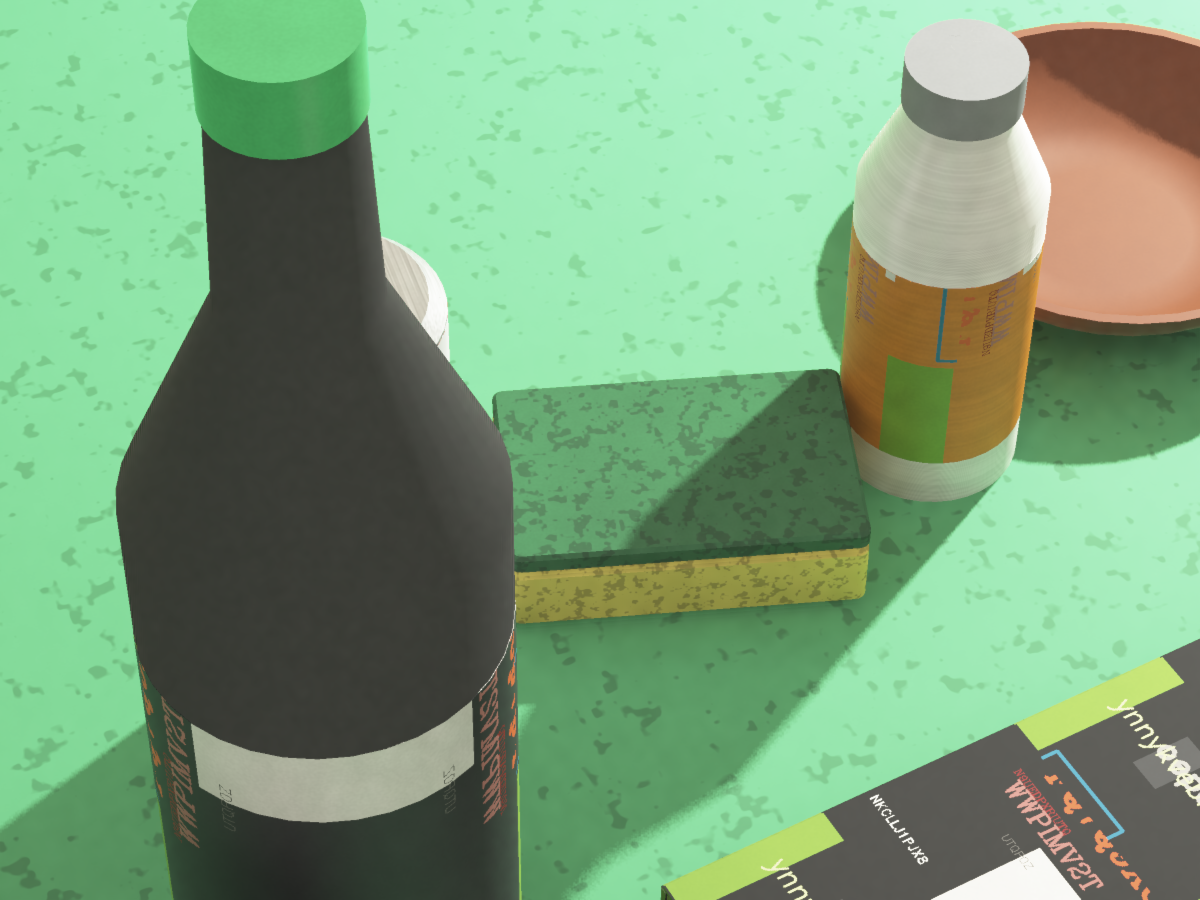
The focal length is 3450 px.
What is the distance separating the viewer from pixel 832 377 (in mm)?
903

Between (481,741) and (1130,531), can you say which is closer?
(481,741)

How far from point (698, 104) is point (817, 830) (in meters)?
0.284

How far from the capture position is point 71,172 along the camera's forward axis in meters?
0.994

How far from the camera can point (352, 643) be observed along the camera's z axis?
2.094 ft

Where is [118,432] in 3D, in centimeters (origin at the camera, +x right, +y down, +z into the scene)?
(-12.9, -0.5, 92.5)

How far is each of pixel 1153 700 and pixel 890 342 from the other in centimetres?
11.3

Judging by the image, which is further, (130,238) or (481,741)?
(130,238)

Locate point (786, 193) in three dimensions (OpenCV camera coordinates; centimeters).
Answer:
(5.3, -7.4, 99.0)

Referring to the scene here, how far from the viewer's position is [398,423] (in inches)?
24.66

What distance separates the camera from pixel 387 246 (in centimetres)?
78.1

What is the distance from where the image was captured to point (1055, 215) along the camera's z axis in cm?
97.9

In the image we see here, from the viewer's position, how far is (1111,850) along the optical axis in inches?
31.63

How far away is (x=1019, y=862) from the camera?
31.53 inches

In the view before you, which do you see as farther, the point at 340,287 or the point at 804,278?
the point at 804,278

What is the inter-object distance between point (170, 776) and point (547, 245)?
31.6 centimetres

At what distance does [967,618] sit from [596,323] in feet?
0.466
